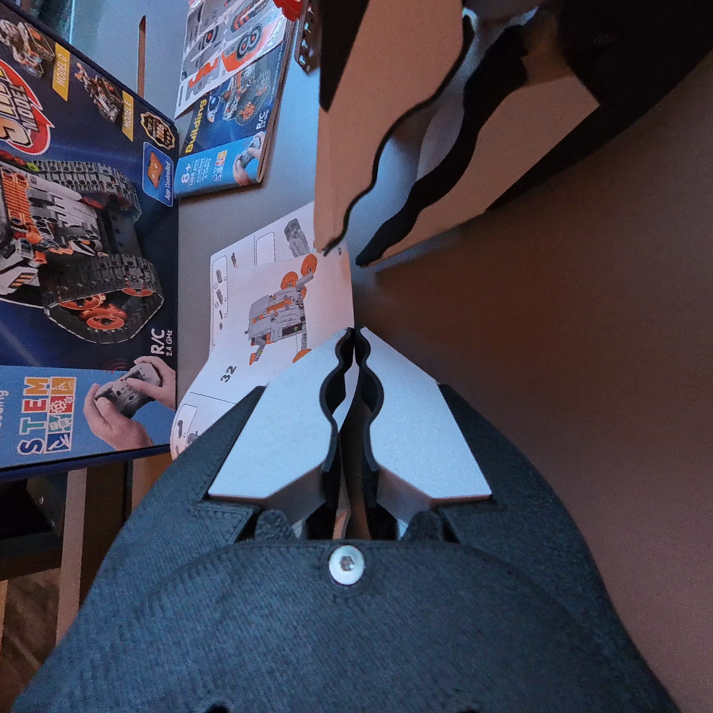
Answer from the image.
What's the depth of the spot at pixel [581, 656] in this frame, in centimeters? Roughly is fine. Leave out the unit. 4
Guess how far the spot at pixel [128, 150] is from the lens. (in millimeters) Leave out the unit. 255
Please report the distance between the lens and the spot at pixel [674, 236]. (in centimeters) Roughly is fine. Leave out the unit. 10
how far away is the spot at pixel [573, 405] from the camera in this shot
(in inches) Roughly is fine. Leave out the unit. 4
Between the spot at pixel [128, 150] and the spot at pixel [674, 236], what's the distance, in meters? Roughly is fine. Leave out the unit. 0.37
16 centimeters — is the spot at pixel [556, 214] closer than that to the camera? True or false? True.
